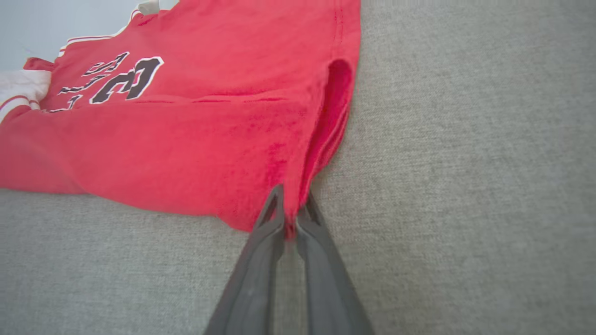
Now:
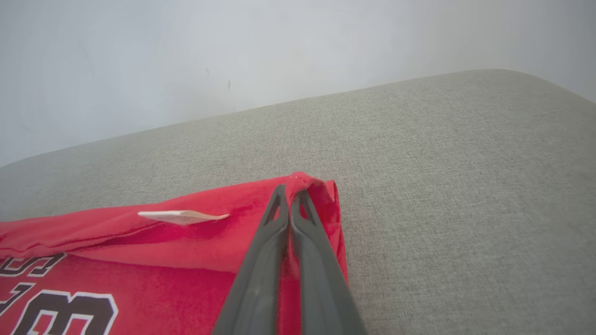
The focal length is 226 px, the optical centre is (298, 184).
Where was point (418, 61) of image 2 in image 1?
out of view
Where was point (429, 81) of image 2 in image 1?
out of view
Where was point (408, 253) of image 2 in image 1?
[439, 52]
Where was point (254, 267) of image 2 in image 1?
on the gripper
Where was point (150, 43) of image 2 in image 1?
out of view
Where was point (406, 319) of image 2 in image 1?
[437, 98]
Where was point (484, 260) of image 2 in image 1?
[521, 50]
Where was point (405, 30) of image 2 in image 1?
out of view
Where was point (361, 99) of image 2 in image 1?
out of view
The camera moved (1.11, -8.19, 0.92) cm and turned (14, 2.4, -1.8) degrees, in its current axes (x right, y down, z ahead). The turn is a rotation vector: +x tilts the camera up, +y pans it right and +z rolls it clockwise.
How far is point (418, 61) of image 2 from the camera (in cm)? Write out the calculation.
Match in image 1: out of view, so can't triangulate
Estimated depth ≈ 43.7 cm
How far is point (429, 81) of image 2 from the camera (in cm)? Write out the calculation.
Match in image 1: out of view, so can't triangulate
Estimated depth ≈ 31.2 cm
